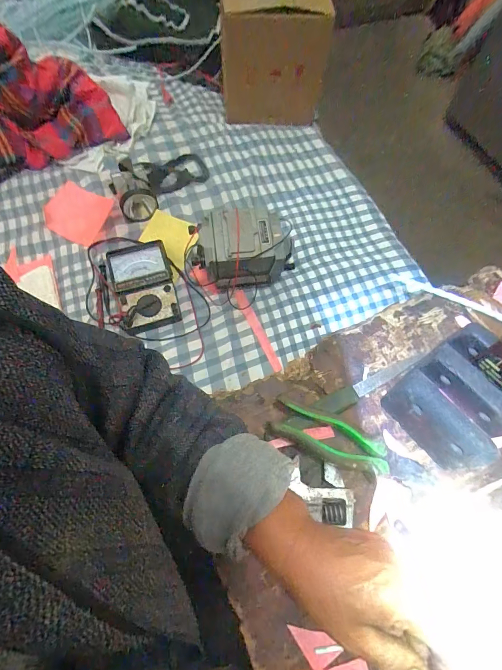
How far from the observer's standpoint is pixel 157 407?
323 millimetres

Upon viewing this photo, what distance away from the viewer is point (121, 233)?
739mm

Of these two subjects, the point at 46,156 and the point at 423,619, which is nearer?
the point at 423,619

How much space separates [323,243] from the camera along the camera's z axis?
0.741 m

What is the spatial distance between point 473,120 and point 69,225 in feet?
4.501

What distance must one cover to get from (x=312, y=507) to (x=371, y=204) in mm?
692

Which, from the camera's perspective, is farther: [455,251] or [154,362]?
[455,251]

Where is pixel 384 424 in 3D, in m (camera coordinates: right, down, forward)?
(0.157, 0.105, 0.402)

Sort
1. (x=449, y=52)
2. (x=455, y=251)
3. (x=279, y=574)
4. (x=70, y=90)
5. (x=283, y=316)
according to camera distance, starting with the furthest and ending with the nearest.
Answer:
1. (x=449, y=52)
2. (x=455, y=251)
3. (x=70, y=90)
4. (x=283, y=316)
5. (x=279, y=574)

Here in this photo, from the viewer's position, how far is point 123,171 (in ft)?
2.503

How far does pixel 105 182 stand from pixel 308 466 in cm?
80.9

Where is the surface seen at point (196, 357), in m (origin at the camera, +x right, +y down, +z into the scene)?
(-0.103, 0.042, 0.644)

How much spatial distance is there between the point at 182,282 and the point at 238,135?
442 millimetres

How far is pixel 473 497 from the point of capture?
37.2cm

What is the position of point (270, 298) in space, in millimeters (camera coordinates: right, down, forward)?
(40, -73, 688)

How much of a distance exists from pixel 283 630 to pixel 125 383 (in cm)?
28.1

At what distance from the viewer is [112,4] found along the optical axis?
109.4 centimetres

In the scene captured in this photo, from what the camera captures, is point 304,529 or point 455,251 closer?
point 304,529

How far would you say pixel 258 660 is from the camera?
0.317m

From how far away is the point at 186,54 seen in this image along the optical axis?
3.190ft

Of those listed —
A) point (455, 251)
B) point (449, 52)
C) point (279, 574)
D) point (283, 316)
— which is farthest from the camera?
point (449, 52)

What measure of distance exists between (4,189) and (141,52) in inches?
22.63

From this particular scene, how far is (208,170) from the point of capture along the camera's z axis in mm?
824
